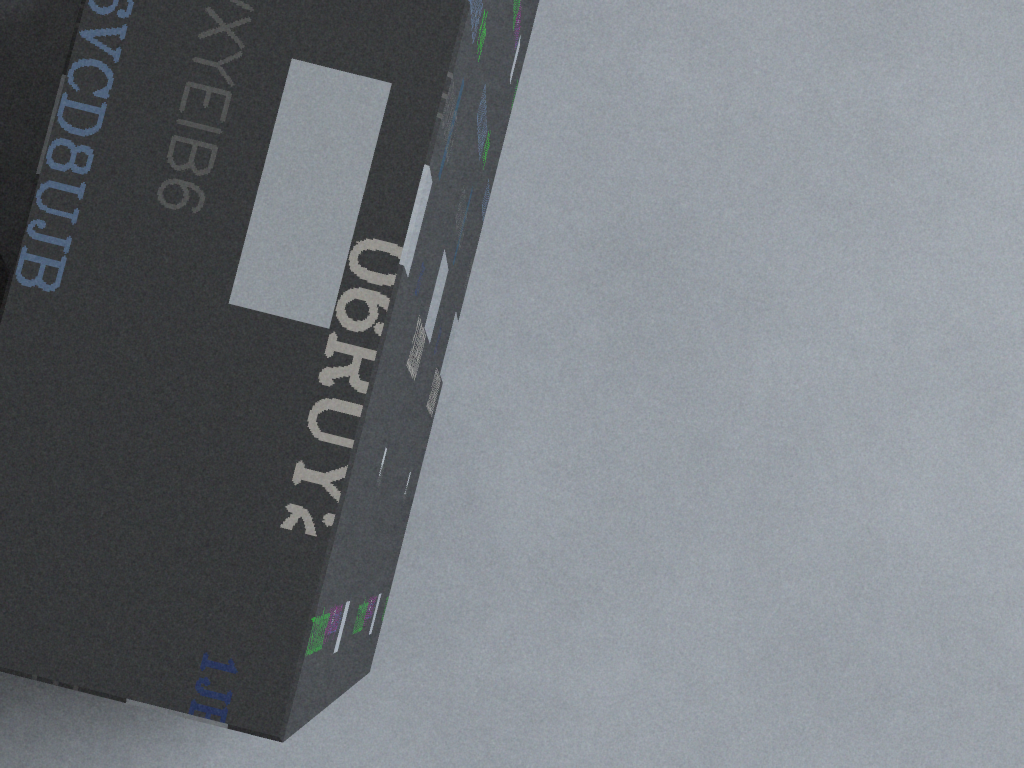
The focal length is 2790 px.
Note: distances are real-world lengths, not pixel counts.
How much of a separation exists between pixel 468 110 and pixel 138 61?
0.305 feet

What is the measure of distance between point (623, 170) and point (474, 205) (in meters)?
0.09

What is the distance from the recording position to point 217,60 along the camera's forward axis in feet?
1.48

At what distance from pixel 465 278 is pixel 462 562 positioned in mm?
78

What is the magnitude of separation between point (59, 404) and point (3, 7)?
32.5 centimetres

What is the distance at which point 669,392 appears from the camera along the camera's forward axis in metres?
0.74

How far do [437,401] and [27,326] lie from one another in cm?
29.4

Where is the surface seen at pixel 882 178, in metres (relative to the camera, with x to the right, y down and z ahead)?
(0.099, -0.055, 0.747)

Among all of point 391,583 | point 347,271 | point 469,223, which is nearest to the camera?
point 347,271

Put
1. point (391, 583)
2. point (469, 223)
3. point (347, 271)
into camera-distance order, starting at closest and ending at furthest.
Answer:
1. point (347, 271)
2. point (469, 223)
3. point (391, 583)

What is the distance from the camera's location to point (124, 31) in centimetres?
45.2

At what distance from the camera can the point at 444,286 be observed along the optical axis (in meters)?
0.61

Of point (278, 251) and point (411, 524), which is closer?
point (278, 251)

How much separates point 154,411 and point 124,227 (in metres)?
0.03

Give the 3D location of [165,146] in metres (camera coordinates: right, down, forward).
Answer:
(-0.056, -0.038, 0.451)

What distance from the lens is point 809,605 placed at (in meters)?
0.74

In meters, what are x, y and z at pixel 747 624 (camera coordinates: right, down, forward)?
(0.062, 0.064, 0.739)

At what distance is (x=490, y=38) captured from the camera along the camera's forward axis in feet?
1.78

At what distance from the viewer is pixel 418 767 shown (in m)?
0.74

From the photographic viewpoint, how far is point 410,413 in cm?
60.1

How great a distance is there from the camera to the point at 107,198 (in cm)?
45.0

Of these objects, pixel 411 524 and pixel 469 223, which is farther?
pixel 411 524
